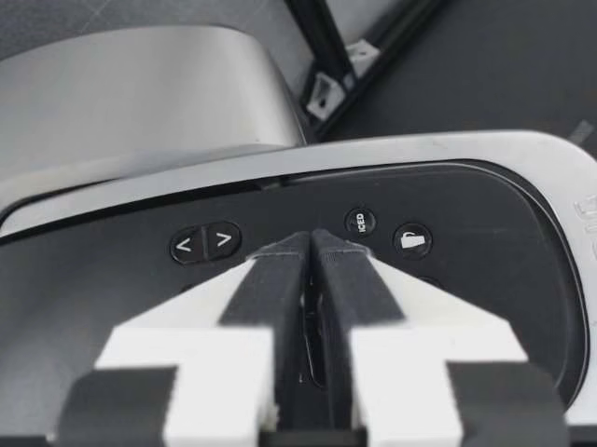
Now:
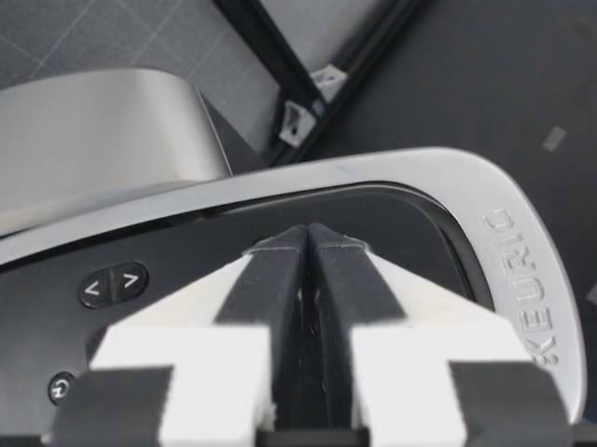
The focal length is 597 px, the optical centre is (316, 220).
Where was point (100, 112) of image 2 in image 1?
[180, 68]
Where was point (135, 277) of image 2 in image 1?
[228, 237]
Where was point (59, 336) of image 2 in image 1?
[146, 289]
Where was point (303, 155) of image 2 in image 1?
[327, 130]
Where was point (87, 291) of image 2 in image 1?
[178, 246]
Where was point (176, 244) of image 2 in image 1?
[270, 206]
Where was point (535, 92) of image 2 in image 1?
[565, 84]
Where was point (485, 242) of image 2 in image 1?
[575, 227]
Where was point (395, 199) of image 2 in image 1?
[491, 179]
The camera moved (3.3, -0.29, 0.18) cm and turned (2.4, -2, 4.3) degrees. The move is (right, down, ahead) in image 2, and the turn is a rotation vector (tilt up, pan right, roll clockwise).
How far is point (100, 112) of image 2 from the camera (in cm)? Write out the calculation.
Match in image 1: (180, 68)
Lens distortion: small
Corrected for the turn = (180, 68) rotated by (-2.4, 2, -4.3) degrees = (193, 105)
Parallax in x = 193 - 100 = 93 px
Pixels from centre = 193 - 316 = -123 px
Depth = (focal length · move right - pixels from centre · move ahead) / parallax = (597 · 3.3 - (-123) · 0.18) / 93 = (1970.1 - (-22.14)) / 93 = 1992.24 / 93 = 21.4 cm
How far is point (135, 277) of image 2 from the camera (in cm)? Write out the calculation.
Match in image 1: (228, 237)
Lens distortion: small
Corrected for the turn = (228, 237) rotated by (-2.4, 2, -4.3) degrees = (251, 268)
Parallax in x = 251 - 135 = 116 px
Pixels from centre = 251 - 316 = -65 px
Depth = (focal length · move right - pixels from centre · move ahead) / parallax = (597 · 3.3 - (-65) · 0.18) / 116 = (1970.1 - (-11.7)) / 116 = 1981.8 / 116 = 17.1 cm
